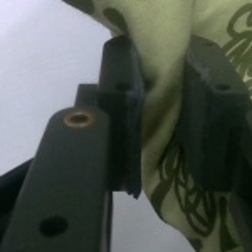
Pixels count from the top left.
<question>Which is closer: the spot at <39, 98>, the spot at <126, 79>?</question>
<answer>The spot at <126, 79>.</answer>
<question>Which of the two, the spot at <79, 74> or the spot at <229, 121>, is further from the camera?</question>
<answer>The spot at <79, 74>.</answer>
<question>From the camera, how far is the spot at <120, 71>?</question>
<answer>About 3.6in.</answer>
